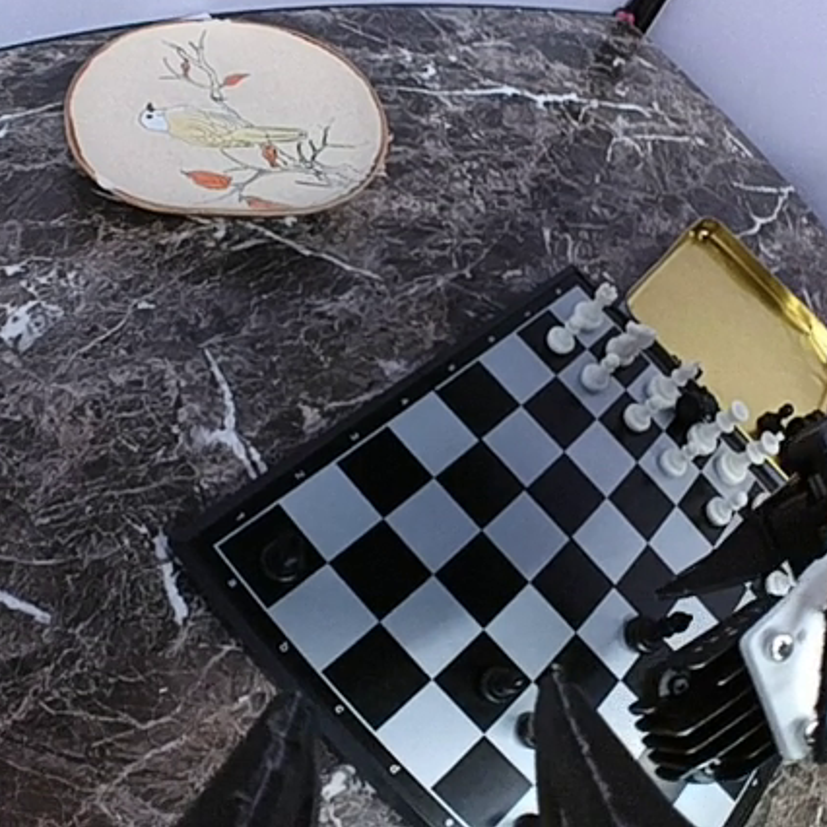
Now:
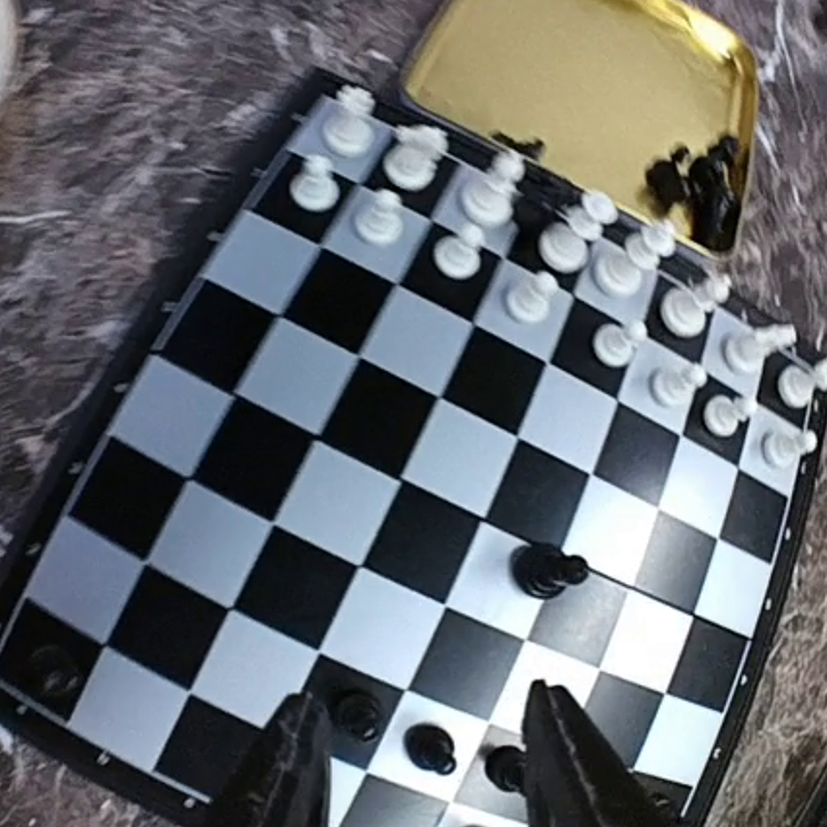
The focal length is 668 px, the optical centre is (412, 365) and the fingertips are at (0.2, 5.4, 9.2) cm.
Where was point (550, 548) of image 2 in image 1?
[651, 622]
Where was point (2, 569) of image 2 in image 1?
[261, 480]
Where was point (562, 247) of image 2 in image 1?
[705, 437]
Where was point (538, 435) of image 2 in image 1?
[660, 548]
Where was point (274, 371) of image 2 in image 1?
[509, 436]
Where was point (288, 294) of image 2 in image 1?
[529, 395]
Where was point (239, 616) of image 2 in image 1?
[437, 582]
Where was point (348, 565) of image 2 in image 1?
[522, 578]
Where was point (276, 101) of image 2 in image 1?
[537, 276]
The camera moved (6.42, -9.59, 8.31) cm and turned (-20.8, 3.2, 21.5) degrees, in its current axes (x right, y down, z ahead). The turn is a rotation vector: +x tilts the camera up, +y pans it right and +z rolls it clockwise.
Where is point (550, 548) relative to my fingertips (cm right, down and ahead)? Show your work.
Same point in image 1: (651, 622)
Lens distortion: large, but it has little effect on this depth
With the camera's turn undone = (651, 622) rotated by (20.8, -3.2, -21.5) degrees = (629, 281)
Disparity in y = 281 - 548 = -267 px
Pixels from centre = 281 - 365 = -84 px
Depth = (focal length * move down - pixels from centre * move ahead) / disparity = (668 * (-9.59) - (-84) * 8.31) / (-267) = (-6406.12 - (-698.04)) / (-267) = -5708.08 / (-267) = 21.4 cm
Right of the camera ~ 4.6 cm
Down from the camera ~ 6.1 cm
Offset = (right, down, depth) - fingertips = (4.6, 6.1, 21.4) - (0.2, 5.4, 9.2) = (4.4, 0.7, 12.2) cm
Would the fingertips close on that exact spot? no
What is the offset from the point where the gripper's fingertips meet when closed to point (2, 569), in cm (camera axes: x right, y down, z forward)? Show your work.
Same point in image 1: (261, 480)
Lens distortion: too large to triangulate
Depth ~ 18.7 cm
Right of the camera ~ -13.7 cm
Down from the camera ~ 6.8 cm
Offset = (right, down, depth) - fingertips = (-13.7, 6.8, 18.7) - (0.2, 5.4, 9.2) = (-13.9, 1.4, 9.5) cm
Would the fingertips close on that exact spot? no
